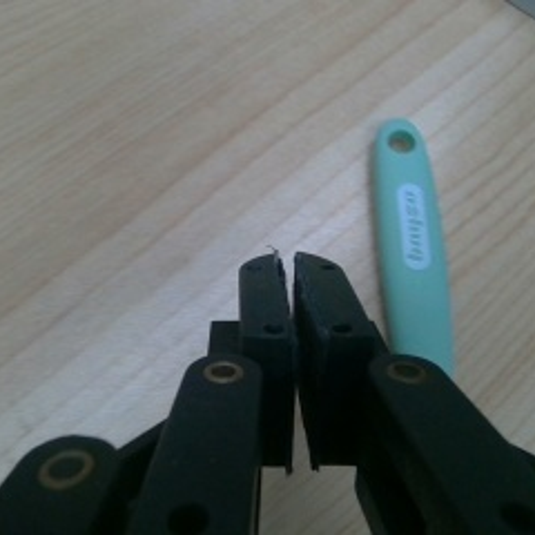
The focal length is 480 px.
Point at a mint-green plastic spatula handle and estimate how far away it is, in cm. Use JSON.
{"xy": [415, 279], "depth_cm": 12.4}
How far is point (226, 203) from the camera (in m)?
0.136
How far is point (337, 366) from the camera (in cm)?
7.5
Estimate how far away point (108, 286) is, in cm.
13.1
